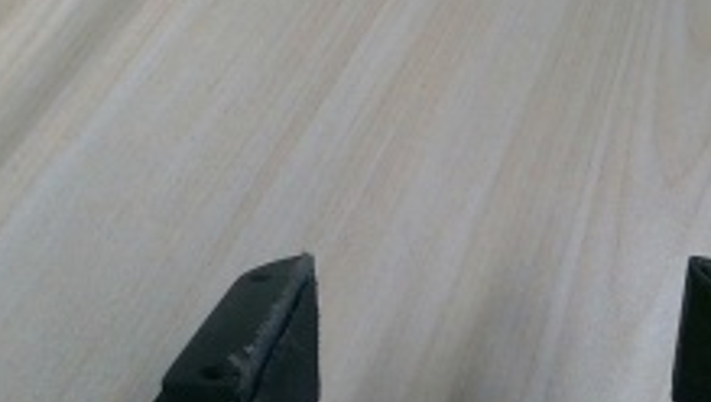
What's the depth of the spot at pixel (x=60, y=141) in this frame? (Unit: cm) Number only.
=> 15.0
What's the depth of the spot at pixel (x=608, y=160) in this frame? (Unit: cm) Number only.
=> 15.7
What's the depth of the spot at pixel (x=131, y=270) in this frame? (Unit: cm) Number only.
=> 13.8
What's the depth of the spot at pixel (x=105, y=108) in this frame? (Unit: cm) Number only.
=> 15.4
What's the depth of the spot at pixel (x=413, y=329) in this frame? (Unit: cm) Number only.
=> 13.5
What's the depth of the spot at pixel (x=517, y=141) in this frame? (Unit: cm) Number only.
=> 15.8
